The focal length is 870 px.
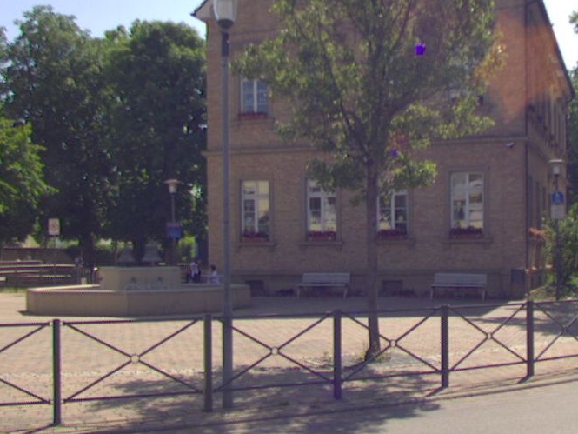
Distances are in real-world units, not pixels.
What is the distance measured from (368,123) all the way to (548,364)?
170 inches

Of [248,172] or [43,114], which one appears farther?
[43,114]

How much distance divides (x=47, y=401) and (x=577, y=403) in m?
6.03

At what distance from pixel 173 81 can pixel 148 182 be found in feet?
19.9

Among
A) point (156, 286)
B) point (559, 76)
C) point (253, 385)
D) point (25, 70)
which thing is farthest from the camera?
point (25, 70)

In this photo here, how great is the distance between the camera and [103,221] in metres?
56.5

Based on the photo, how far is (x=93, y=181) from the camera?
57.8 m

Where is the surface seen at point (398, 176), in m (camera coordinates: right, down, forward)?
(1.73, -0.62, 13.47)

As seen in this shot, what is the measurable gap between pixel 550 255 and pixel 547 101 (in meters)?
7.80

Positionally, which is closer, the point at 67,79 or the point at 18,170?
the point at 18,170

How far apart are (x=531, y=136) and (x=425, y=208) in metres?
5.13

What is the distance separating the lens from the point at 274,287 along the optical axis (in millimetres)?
30076

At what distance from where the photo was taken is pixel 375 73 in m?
13.1

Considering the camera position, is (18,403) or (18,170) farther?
(18,170)

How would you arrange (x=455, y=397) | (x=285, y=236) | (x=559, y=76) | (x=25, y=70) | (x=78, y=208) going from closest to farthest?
(x=455, y=397), (x=285, y=236), (x=559, y=76), (x=78, y=208), (x=25, y=70)

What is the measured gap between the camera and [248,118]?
100ft

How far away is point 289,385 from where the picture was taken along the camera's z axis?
380 inches

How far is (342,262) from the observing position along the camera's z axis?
95.7 feet

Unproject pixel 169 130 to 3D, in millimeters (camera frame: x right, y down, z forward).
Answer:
(-6033, -4297, 45134)

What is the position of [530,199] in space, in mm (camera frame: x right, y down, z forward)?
(8503, -595, 29823)

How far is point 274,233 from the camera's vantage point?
1188 inches

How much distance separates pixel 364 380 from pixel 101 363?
5077 mm

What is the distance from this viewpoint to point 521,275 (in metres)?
25.7
